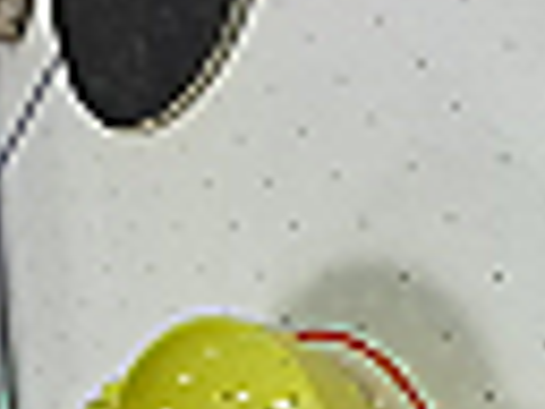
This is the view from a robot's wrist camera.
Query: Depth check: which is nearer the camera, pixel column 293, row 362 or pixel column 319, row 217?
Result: It's pixel column 293, row 362.
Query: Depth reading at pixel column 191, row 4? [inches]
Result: Somewhere near 14.0 inches.
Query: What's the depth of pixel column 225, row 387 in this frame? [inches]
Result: Close to 10.7 inches.
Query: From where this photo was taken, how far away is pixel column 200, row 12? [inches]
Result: Roughly 13.8 inches from the viewpoint.
